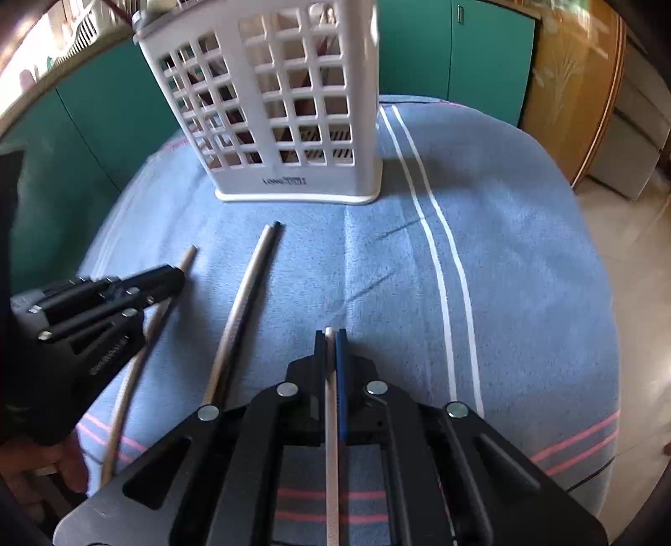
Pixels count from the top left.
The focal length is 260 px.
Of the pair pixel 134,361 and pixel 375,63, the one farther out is pixel 134,361.
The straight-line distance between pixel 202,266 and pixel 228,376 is eight centimetres.
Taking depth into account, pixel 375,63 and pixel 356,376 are fourteen centimetres apart.
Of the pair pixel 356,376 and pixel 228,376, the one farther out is pixel 228,376.
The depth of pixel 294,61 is nine centimetres.
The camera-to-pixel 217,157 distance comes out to sixteen centimetres.
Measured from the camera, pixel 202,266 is seventeen centimetres away.
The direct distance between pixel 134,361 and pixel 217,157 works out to sixteen centimetres.
